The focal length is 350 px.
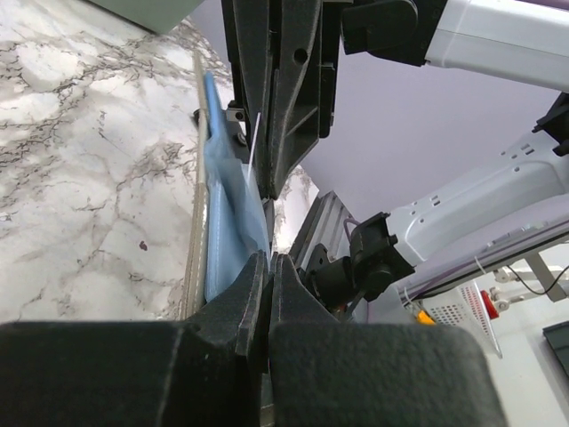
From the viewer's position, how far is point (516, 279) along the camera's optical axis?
1.264 m

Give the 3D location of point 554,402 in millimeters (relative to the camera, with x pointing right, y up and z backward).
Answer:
(1550, -1072, -2006)

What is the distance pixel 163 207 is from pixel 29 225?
4.99 inches

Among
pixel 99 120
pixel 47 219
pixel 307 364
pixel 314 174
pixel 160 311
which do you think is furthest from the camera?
pixel 314 174

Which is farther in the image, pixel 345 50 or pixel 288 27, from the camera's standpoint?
pixel 345 50

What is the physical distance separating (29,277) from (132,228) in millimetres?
96

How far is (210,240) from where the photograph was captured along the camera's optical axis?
118mm

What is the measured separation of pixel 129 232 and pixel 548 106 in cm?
69.1

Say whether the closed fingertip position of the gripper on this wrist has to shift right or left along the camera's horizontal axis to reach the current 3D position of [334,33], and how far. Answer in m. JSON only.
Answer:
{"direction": "right", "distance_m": 0.037}

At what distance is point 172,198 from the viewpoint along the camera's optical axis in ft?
1.245

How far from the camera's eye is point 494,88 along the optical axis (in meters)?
0.604

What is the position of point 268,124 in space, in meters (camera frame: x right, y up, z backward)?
(-0.011, 0.052, -0.197)

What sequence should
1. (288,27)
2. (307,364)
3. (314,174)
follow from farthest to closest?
(314,174), (288,27), (307,364)

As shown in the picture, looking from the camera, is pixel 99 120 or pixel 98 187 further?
pixel 99 120

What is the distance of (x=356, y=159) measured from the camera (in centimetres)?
72.8

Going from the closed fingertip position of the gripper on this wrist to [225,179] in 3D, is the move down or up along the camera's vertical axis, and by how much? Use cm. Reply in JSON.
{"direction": "up", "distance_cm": 3.5}

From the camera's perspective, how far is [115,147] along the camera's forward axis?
0.349m

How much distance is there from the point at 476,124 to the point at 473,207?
33.7cm

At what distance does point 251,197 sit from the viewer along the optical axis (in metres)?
0.142

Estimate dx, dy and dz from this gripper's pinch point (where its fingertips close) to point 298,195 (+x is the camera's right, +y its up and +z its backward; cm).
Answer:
(2.7, 6.0, -49.4)

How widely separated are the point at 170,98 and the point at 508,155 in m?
0.420

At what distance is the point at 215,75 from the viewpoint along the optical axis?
61.8 cm

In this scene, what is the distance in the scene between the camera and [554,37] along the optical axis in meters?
0.272

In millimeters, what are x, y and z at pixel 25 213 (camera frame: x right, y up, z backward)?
(-191, 3, -250)

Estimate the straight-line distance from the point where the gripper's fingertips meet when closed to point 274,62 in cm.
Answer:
12.0

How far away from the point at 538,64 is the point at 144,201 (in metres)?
0.370

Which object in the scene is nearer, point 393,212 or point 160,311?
point 160,311
